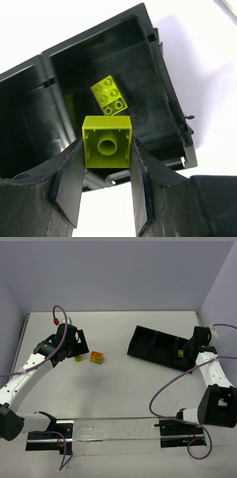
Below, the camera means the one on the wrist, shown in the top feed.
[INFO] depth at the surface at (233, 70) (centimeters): 23.6
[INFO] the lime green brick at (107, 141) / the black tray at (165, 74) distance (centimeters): 8.7
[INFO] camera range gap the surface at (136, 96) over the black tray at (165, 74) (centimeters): 8.5
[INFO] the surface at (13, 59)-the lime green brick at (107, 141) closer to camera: lime green brick at (107, 141)
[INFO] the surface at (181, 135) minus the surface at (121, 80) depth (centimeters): -8.5
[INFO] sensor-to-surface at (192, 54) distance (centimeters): 24.5
